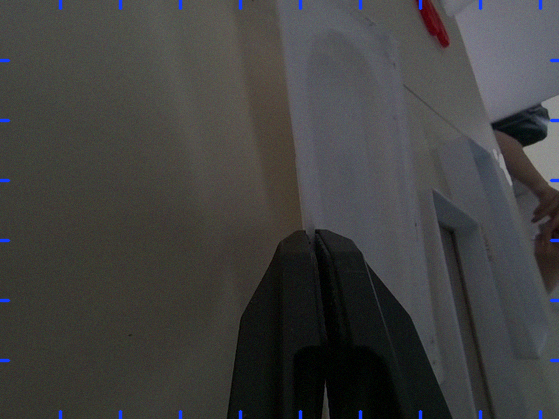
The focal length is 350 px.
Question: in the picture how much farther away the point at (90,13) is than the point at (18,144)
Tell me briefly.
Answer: By about 2.1 centimetres.

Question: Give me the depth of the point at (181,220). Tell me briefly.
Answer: Close to 9.1 centimetres.

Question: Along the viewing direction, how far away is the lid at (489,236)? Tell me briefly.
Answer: Estimated at 27.3 centimetres.

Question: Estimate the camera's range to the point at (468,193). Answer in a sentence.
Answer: Its depth is about 28.6 centimetres.

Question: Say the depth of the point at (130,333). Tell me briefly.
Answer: 7.5 centimetres, roughly.

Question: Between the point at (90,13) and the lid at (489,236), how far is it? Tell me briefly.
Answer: Estimated: 29.4 centimetres.

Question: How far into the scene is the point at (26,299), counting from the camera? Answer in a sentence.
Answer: I'd say 6.2 centimetres.

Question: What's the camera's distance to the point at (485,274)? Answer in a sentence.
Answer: I'd say 25.1 centimetres.

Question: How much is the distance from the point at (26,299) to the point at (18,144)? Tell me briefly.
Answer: Roughly 3.0 centimetres.

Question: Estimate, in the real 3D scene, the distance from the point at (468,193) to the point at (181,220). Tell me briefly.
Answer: About 26.8 centimetres.

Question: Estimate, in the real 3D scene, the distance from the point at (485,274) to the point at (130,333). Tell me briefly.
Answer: Approximately 25.5 centimetres.

